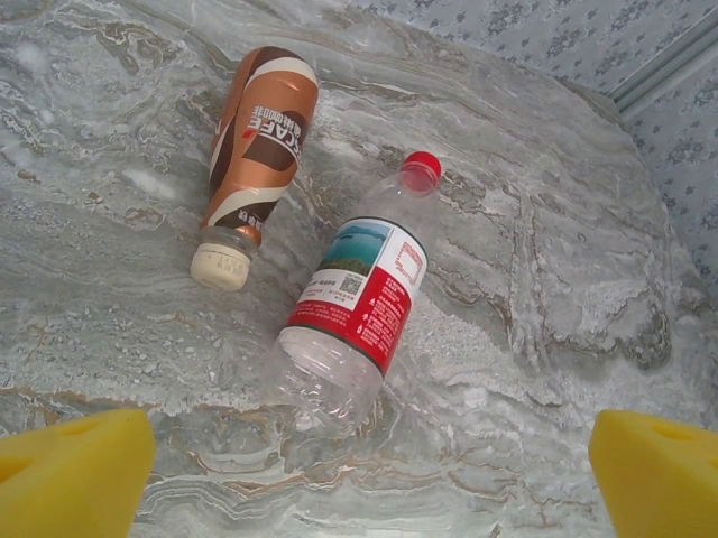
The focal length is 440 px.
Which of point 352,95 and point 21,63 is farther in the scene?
point 352,95

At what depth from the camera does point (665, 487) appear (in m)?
0.071

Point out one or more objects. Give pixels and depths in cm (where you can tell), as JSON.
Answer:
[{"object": "brown-labelled bottle", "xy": [258, 146], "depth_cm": 26.7}, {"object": "clear bottle", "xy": [359, 303]}]

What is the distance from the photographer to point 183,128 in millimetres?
309

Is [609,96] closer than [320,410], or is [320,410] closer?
[320,410]

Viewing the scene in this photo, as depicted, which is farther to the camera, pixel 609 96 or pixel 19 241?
pixel 609 96

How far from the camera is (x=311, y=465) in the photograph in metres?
0.257

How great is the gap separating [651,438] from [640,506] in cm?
1.3

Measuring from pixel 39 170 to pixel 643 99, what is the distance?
2.692 feet

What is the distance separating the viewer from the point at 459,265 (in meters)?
0.382

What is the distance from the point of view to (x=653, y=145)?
2.322 ft

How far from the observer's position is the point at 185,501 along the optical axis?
221 millimetres

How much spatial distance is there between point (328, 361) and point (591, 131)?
56.7 cm

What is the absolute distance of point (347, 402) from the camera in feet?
0.744

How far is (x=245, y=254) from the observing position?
0.852 feet

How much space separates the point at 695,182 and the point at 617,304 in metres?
0.340

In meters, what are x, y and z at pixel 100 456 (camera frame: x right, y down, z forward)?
(-0.047, 0.033, 0.077)

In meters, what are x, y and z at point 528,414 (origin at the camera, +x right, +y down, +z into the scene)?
(0.131, 0.116, 0.350)
